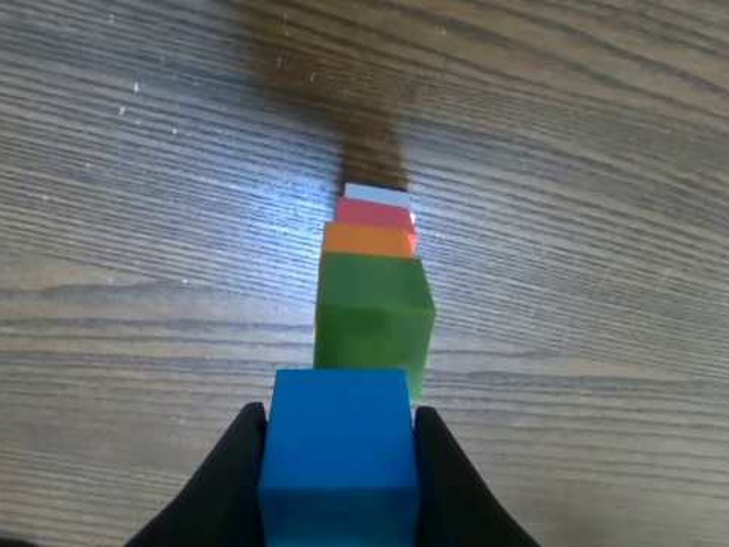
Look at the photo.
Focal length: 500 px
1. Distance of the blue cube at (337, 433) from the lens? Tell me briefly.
I'd say 8.3 cm.
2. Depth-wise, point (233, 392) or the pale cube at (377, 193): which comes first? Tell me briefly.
Pretty sure it's the pale cube at (377, 193).
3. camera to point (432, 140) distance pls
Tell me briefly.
19.5 cm or so.
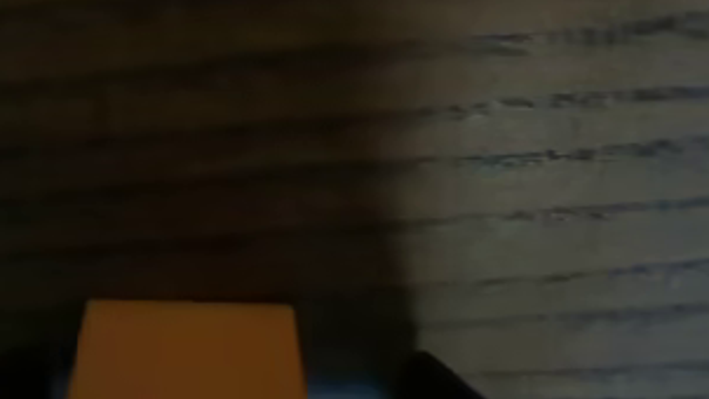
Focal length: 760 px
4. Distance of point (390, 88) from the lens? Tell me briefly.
I'd say 8.3 cm.
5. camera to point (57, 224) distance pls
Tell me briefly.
8.5 cm or so.
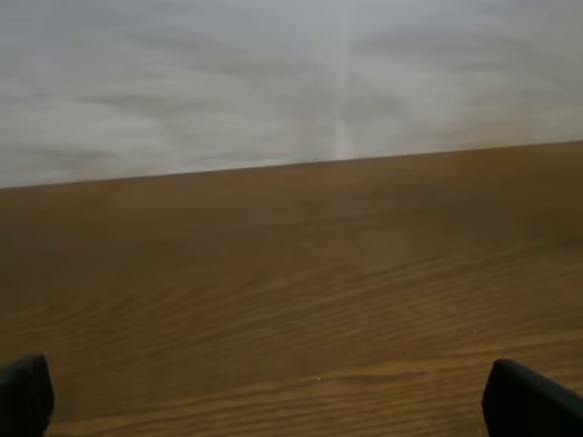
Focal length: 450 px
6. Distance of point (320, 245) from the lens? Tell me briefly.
I'd say 47.8 cm.
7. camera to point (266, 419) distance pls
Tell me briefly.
29.1 cm or so.
